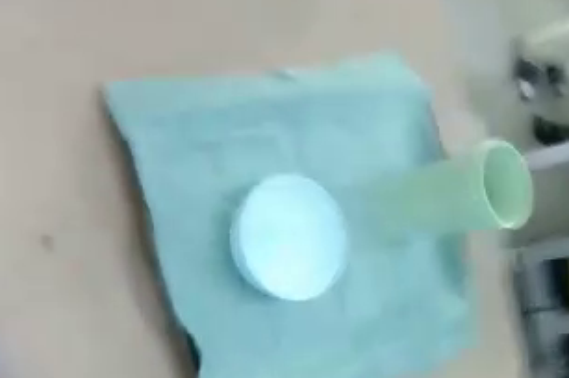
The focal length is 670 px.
[request] If this photo were flipped left to right, which half would the pale green cup appear in, left or right?
[reply] Left.
[request] Should the operator aim the camera further right or left to frame the pale green cup in the middle?
[reply] Right.
